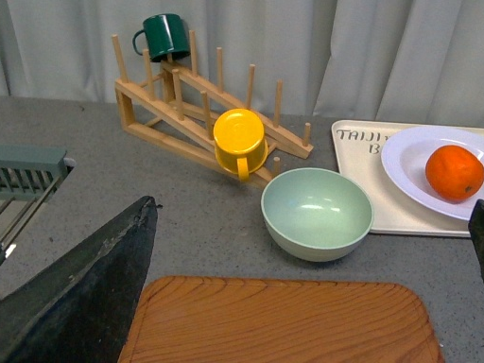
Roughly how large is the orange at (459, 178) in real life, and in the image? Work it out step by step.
Physical size ≈ 8.0 cm
Edge pixels: (433, 152), (475, 193)
Apparent size = √((475 - 433)² + (193 - 152)²) = 59 px
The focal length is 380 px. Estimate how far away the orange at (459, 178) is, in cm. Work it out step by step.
Depth = focal length · physical size / apparent size = 380 · 8.0 / 59 = 51.5 cm
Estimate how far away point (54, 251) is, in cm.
44.9
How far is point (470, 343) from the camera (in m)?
0.381
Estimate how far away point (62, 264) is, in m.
0.072
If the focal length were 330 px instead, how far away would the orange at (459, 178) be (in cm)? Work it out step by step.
Depth = focal length · physical size / apparent size = 330 · 8.0 / 59 = 44.7 cm
